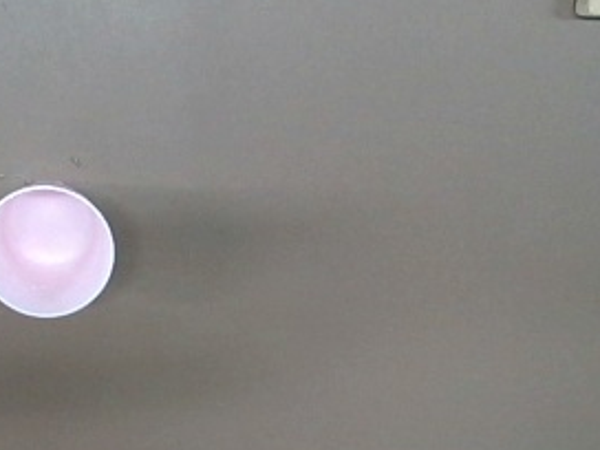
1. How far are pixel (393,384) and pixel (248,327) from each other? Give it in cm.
Roughly 11.7 centimetres.
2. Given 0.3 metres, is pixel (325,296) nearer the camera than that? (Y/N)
N.
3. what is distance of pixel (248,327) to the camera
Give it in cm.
Roughly 58.7 centimetres.
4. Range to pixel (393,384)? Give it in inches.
Roughly 24.6 inches.
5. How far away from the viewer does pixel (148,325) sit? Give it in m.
Roughly 0.568 metres.
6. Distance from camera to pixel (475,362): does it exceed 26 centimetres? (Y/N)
Y.
